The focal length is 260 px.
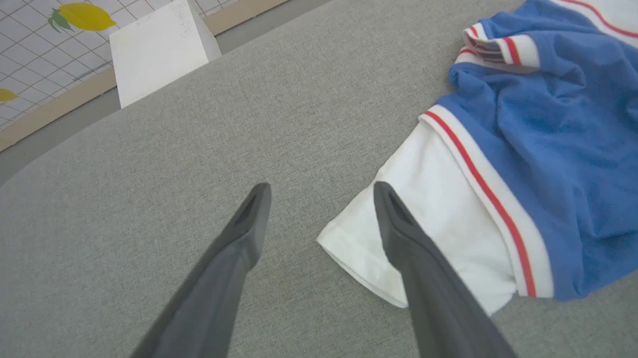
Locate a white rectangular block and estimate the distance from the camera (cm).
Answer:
(158,49), 56.5 cm

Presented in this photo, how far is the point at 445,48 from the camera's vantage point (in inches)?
8.79

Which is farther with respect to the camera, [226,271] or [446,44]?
[446,44]

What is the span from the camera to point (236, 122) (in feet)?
0.770

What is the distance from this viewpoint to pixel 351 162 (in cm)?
20.7

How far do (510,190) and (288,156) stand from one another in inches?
6.38

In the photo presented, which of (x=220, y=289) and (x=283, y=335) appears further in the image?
(x=283, y=335)

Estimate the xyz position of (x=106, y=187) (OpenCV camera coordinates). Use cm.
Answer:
(-20.6, 0.8, 23.9)

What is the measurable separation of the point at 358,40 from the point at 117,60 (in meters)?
0.642

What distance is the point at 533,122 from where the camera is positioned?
0.595 feet

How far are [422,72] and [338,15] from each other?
4.33 inches

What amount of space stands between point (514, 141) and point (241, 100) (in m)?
0.223

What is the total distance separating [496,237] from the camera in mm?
176

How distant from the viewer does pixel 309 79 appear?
236mm

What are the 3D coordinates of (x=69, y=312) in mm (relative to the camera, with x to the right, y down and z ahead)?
(-222, 120, 214)

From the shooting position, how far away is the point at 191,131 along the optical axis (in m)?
0.241

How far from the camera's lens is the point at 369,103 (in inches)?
8.61
